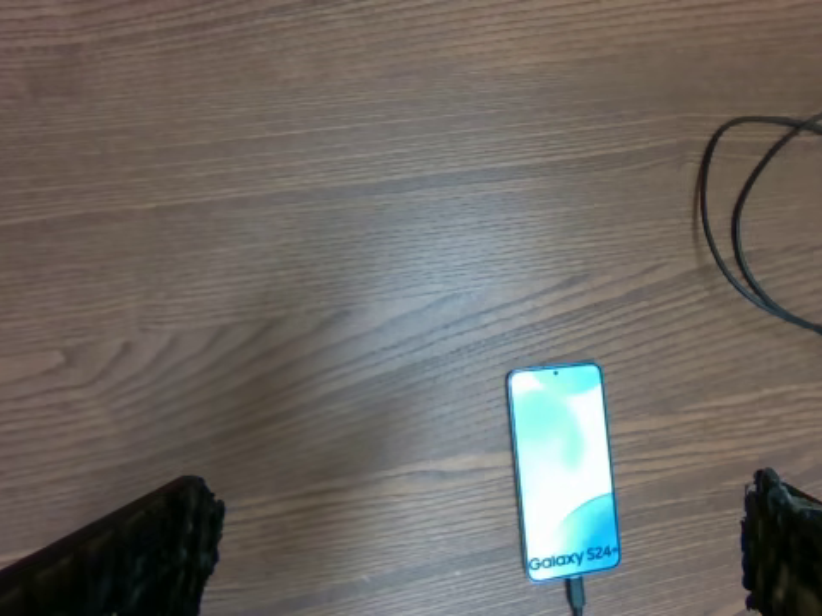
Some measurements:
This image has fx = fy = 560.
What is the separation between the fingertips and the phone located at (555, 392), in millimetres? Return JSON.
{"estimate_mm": 334}
